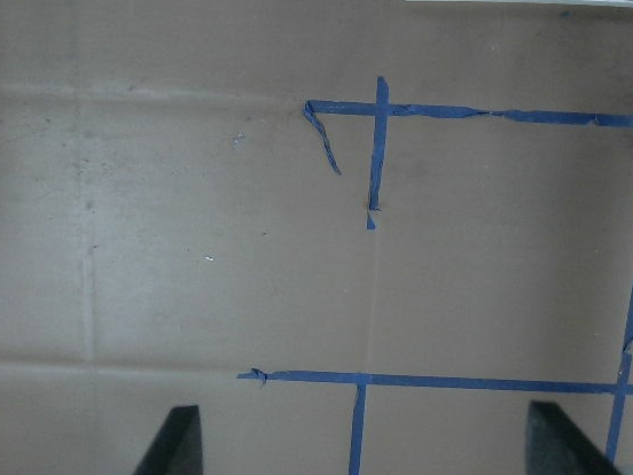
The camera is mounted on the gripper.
In this photo, does the spot at x=48, y=391 lie less than 30 centimetres from the point the shot was taken from?
no
What depth would a depth sensor at the camera report for the spot at x=264, y=349? In centimeters, please.
48.7 centimetres
How far from the camera would you say the spot at x=580, y=304 is? In centimeters, please.
47.7 centimetres
Work out how far the spot at x=431, y=367 is from the camera's viewpoint. In centimeters, please.
49.0 centimetres
Looking at this photo, what's the depth of the spot at x=194, y=365? In centimeters, please.
49.0 centimetres
Tell me how far into the scene the spot at x=16, y=57 sits, measured from the camera. In centimeters, please.
43.5 centimetres
